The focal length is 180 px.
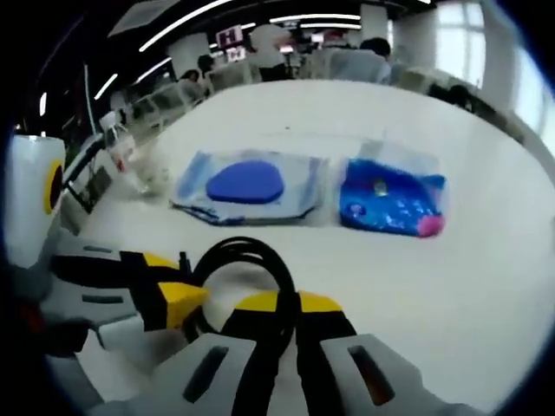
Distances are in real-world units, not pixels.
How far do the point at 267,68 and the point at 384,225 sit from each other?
8.881 feet

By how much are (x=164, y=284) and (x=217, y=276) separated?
0.240ft

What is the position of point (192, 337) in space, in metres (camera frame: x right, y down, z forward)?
(-0.070, 0.094, 0.100)

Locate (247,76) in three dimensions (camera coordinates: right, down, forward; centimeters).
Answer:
(-44.3, -154.1, 165.5)

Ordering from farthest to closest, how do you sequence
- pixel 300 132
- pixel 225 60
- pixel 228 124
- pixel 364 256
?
pixel 225 60
pixel 228 124
pixel 300 132
pixel 364 256

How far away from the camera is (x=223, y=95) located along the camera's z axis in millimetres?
693

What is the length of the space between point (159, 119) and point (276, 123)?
2.121m

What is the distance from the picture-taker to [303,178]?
22.2 cm

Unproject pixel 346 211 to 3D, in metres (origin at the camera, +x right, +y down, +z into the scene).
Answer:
(0.061, 0.000, 0.179)

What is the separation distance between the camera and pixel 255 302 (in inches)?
3.38

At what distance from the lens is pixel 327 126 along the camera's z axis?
0.333 m

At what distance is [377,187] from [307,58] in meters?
3.250

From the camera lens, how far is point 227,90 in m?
0.774

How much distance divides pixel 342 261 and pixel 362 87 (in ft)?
2.295

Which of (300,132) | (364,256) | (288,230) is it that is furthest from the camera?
(300,132)

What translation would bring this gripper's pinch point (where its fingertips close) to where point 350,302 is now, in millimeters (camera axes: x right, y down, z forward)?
(43, 21, 7)

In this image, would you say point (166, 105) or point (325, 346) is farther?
point (166, 105)

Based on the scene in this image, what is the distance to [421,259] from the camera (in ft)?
0.472

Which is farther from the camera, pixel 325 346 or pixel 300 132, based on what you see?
pixel 300 132

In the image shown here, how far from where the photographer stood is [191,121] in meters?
0.508

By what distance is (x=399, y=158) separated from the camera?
6.83 inches

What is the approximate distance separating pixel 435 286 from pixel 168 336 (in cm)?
26.7

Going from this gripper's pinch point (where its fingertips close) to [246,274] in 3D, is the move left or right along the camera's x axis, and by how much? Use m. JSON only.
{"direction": "left", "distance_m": 0.049}

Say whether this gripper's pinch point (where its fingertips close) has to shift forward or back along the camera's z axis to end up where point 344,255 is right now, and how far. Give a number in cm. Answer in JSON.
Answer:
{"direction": "forward", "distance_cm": 3.6}

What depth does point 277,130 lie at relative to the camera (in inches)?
13.41

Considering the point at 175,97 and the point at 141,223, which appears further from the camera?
the point at 175,97

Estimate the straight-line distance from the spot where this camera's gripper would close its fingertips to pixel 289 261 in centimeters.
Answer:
4.2
